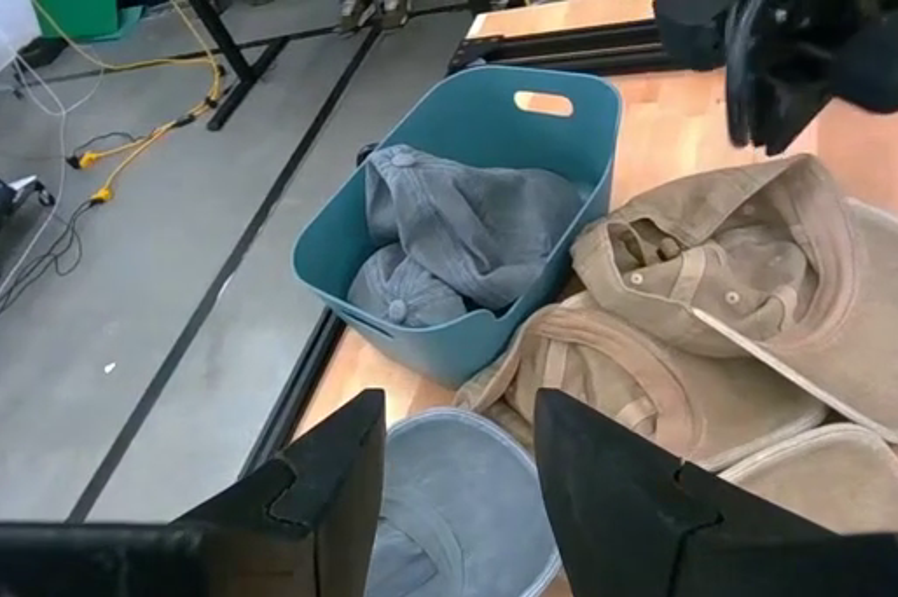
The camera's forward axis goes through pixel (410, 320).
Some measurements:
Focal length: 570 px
> Give me the position of the tan hat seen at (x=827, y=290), taking the gripper's closed fingertip point as the reference, in inches along the camera axes (x forward, y right, z up).
10.9, 10.9, 1.5
